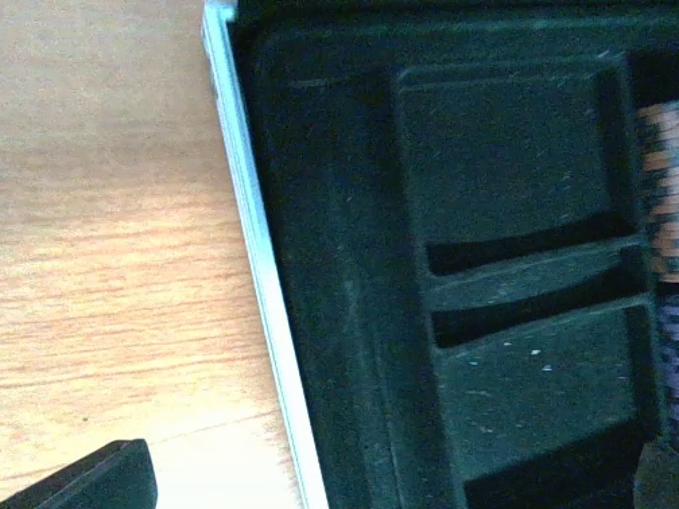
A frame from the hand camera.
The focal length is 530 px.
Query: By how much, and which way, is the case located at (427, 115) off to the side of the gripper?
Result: Approximately 1.2 cm to the right.
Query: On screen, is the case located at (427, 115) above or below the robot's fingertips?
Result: In the frame, the case located at (427, 115) is above the robot's fingertips.
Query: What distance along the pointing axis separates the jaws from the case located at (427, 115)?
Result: The case located at (427, 115) is 12.3 cm ahead.
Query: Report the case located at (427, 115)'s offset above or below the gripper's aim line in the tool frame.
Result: Shift 4.7 cm up.
